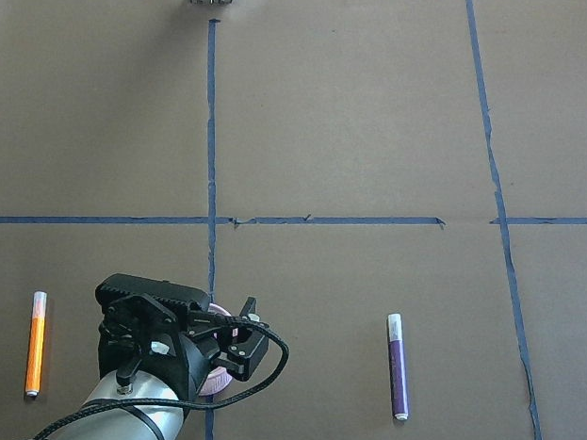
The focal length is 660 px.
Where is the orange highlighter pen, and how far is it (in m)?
(33, 381), 0.809 m
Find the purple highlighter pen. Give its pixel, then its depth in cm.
(395, 326), 84.1 cm
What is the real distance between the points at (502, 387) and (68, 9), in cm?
83.7
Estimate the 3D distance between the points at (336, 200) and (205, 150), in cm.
19.9
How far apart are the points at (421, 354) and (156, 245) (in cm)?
37.2
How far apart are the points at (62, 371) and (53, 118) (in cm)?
37.8
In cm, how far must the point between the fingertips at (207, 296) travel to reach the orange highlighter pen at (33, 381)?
27.6
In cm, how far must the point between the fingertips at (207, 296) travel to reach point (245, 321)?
7.1
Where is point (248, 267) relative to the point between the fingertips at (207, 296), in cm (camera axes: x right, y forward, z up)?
4.8, 20.1, 4.0
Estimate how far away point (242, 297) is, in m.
0.86
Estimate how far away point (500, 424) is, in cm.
80.0
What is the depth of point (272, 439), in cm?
79.3
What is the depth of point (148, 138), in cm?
94.3
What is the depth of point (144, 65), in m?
0.99
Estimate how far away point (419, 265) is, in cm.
88.0
